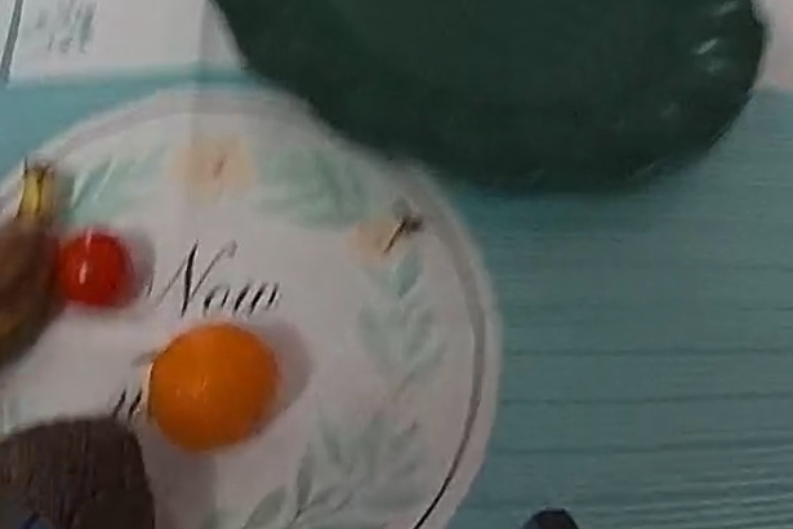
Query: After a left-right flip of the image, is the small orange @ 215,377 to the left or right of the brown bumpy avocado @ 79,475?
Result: left
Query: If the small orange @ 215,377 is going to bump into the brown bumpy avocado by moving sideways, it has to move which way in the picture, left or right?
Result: left
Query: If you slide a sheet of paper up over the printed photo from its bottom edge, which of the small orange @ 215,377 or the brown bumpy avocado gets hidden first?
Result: the brown bumpy avocado
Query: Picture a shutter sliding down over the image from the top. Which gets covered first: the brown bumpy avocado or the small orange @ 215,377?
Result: the small orange
